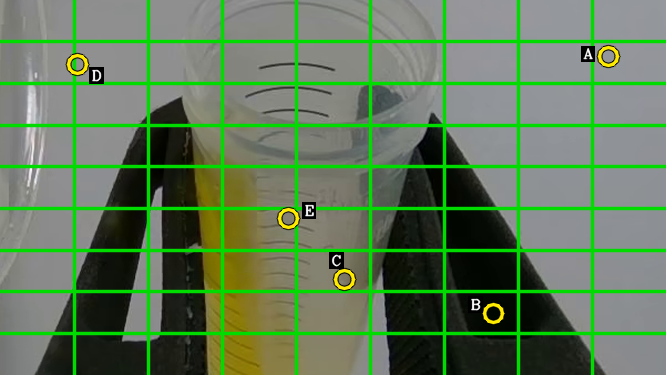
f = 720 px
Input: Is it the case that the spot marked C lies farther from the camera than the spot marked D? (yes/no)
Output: No
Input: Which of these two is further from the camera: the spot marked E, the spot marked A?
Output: The spot marked A
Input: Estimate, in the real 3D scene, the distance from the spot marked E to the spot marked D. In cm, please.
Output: 29.4 centimeters
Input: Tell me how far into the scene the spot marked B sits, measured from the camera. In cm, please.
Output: 9.6 centimeters
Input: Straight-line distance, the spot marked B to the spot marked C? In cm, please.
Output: 2.6 centimeters
